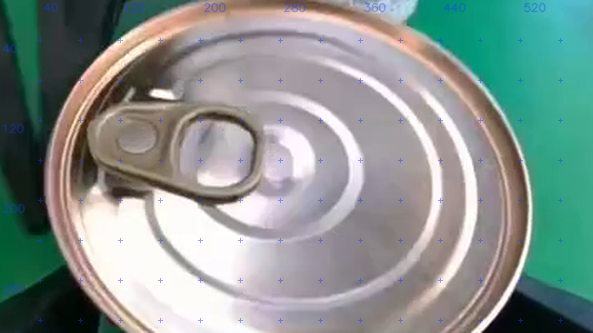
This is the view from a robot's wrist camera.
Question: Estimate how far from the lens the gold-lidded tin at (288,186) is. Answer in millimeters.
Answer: 95

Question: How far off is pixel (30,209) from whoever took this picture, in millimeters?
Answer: 110

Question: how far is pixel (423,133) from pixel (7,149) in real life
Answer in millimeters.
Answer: 84

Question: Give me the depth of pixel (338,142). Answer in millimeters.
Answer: 101

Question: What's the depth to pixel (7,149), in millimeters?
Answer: 105

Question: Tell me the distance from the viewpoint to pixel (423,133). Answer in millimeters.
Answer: 103

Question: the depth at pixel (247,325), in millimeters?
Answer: 82

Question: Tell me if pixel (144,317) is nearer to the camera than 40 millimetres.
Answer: No

